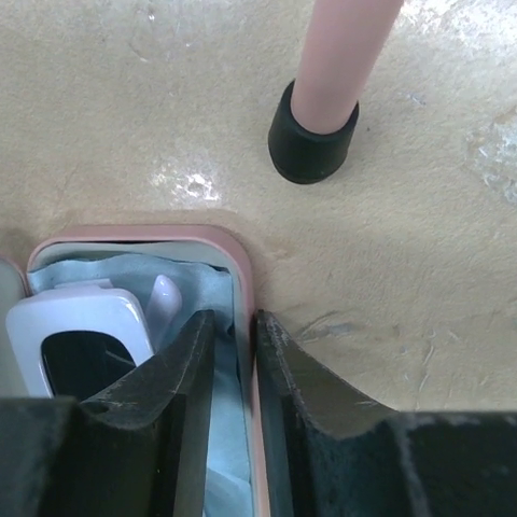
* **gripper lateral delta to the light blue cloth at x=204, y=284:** left by 8 mm
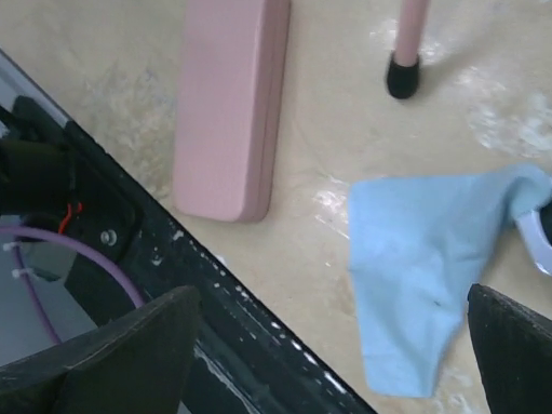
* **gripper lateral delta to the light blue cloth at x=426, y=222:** right by 56 mm
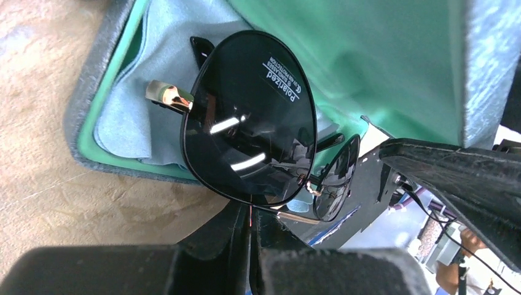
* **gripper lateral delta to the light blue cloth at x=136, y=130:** left by 36 mm
